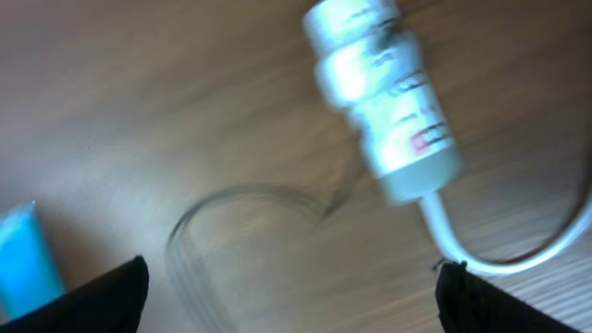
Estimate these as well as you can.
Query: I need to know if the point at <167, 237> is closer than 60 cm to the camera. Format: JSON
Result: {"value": true}
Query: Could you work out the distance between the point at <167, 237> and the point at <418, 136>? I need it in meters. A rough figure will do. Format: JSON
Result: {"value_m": 0.27}
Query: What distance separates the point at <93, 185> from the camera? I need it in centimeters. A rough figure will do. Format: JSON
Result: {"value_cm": 33}
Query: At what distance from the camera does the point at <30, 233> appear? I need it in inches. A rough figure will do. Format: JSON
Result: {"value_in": 13}
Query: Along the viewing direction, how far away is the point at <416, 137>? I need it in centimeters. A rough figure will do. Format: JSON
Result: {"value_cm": 27}
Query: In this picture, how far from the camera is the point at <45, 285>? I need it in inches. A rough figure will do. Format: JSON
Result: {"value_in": 13}
